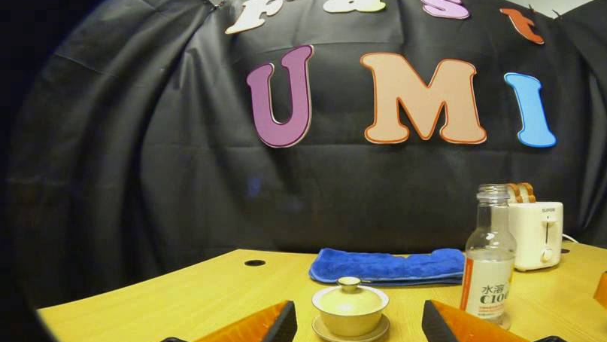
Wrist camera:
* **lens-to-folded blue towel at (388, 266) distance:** 39.2cm
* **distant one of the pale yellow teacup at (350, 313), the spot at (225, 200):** the spot at (225, 200)
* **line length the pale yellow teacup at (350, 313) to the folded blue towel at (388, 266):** 22.6cm
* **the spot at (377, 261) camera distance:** 43.2cm
